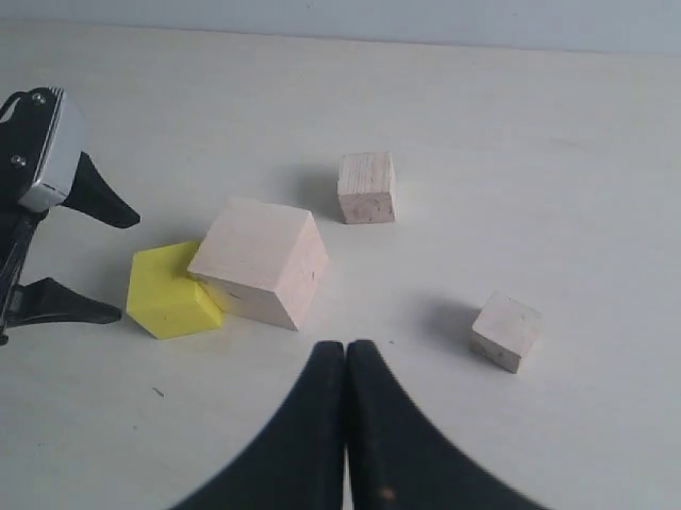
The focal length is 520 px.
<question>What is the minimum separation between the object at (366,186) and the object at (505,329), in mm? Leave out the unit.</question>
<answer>129</answer>
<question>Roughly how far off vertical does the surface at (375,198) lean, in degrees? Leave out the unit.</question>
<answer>3</answer>
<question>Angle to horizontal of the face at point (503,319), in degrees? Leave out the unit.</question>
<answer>1</answer>
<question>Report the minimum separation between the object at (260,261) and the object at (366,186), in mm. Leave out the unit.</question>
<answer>41</answer>
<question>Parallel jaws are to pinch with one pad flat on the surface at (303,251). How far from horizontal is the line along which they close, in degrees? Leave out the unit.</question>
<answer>1</answer>
